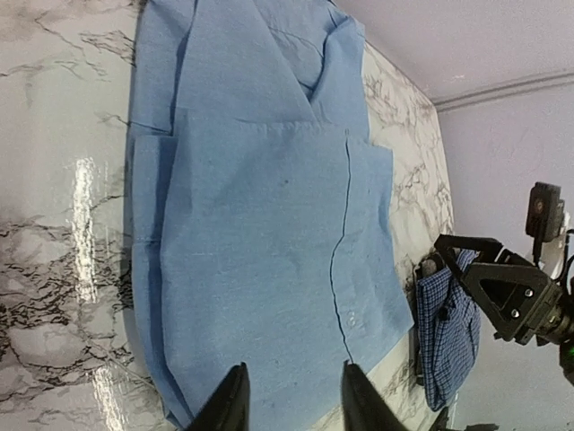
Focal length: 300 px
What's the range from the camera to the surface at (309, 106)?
It's roughly 221 millimeters from the lens.
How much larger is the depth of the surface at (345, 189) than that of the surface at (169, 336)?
Looks like 97 millimeters.
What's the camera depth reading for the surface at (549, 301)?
Close to 191 millimeters.
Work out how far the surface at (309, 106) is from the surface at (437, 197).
About 421 millimeters apart.
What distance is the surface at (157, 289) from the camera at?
139 millimeters, roughly.
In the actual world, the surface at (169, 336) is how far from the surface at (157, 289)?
approx 24 millimeters
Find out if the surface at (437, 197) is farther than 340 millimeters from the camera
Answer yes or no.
Yes.
